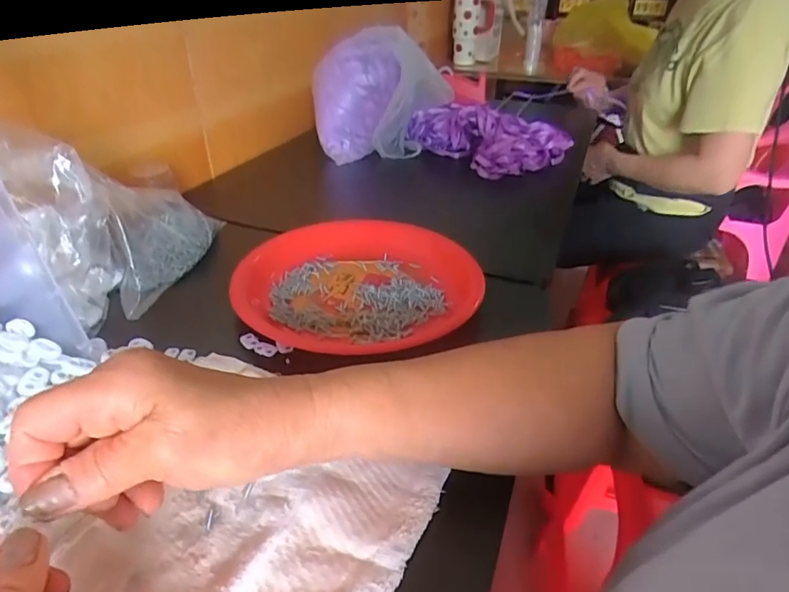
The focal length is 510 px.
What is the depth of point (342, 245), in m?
0.48
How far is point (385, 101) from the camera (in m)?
0.75
